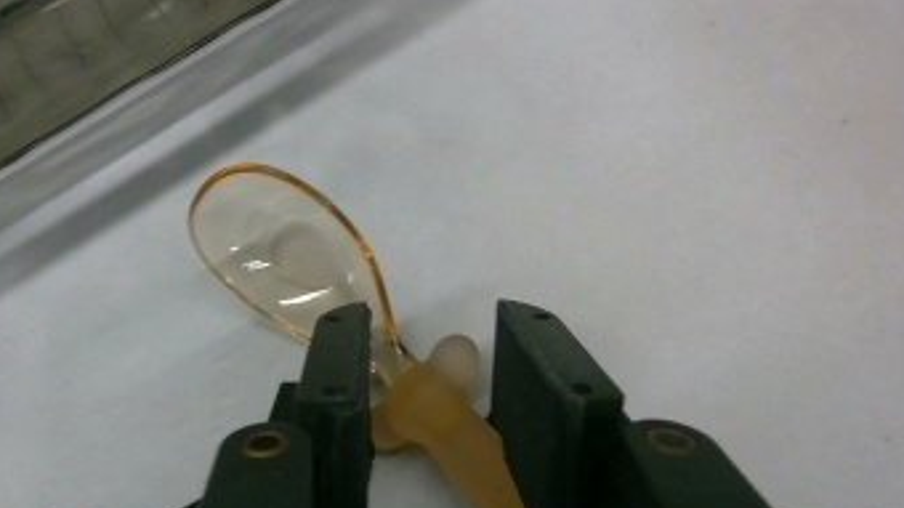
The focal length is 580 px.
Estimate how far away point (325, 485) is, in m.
0.070
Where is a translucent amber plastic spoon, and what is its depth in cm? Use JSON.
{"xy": [288, 259], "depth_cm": 12.0}
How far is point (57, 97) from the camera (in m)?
0.116
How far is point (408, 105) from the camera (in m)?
0.127
